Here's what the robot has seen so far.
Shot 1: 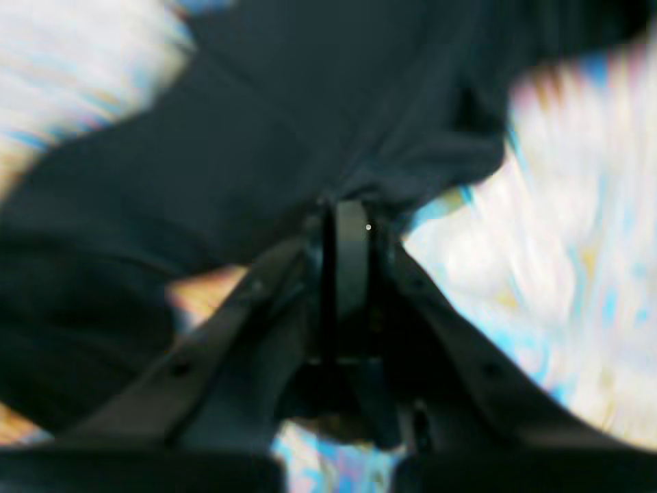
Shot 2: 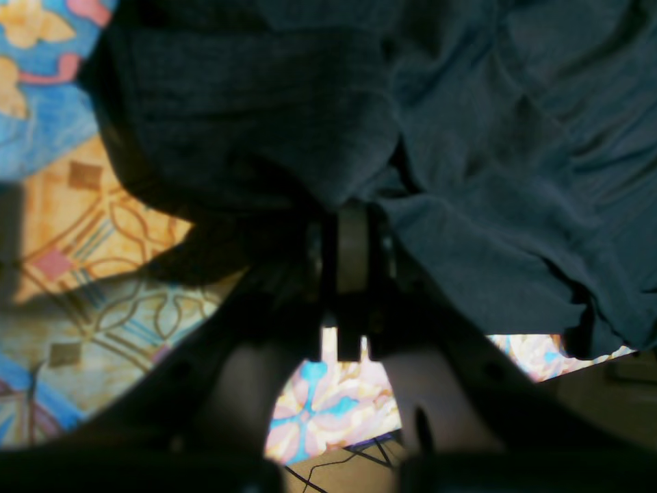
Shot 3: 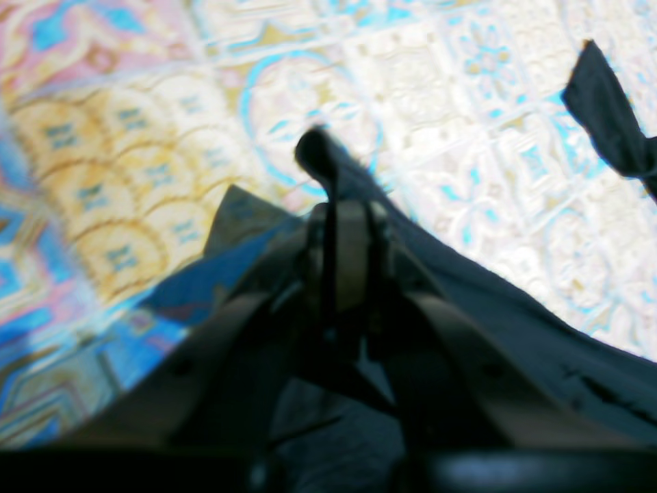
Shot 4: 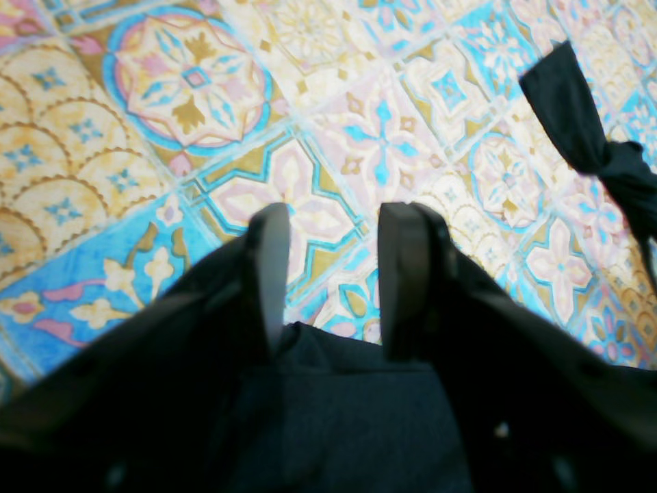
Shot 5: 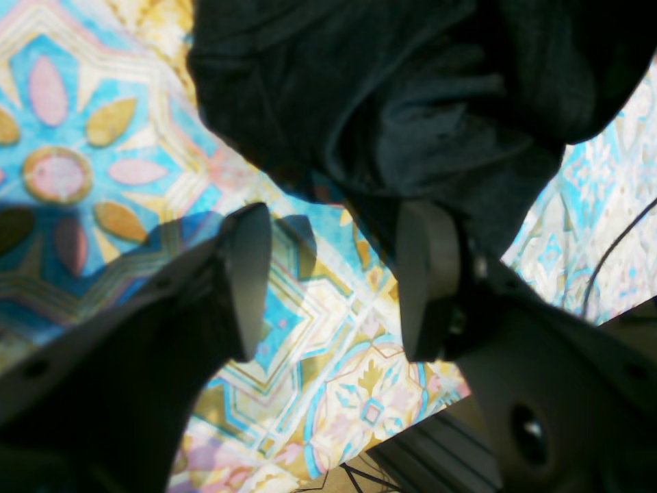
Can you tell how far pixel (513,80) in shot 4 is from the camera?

0.333 meters

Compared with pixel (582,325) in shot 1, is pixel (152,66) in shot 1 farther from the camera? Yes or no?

Yes

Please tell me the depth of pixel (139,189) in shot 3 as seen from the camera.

0.171 meters

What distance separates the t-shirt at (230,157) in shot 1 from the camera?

0.201 meters

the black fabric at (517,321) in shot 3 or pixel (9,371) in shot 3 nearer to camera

Pixel (9,371) in shot 3

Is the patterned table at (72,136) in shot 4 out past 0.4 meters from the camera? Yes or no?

No

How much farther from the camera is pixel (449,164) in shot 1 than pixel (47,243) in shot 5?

0.066 meters

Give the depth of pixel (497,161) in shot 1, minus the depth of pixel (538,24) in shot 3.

-0.154 meters

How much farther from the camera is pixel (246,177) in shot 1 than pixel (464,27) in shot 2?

0.042 meters

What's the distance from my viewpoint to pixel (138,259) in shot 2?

0.117 meters

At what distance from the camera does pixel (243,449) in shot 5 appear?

0.164 meters

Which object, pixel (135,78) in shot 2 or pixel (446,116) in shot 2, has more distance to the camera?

Pixel (446,116) in shot 2

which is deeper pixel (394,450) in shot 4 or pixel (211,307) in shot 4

Pixel (394,450) in shot 4

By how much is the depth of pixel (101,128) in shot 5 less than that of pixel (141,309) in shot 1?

0.082 meters

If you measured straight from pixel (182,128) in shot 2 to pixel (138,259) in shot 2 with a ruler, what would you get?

0.042 meters

